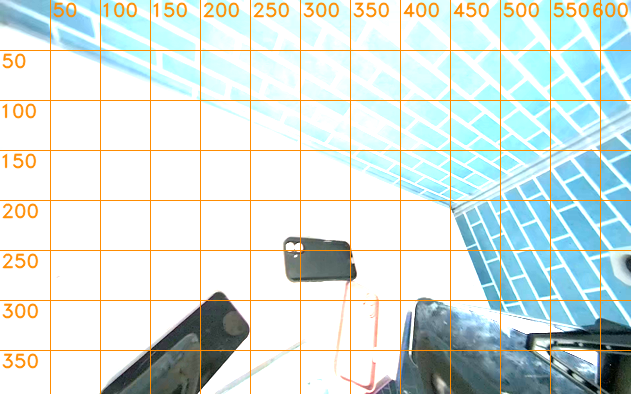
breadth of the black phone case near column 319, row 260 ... 7.7 centimeters
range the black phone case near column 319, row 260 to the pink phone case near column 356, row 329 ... 12.9 centimeters
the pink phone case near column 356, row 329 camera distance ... 38.6 centimeters
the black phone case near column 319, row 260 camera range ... 40.8 centimeters
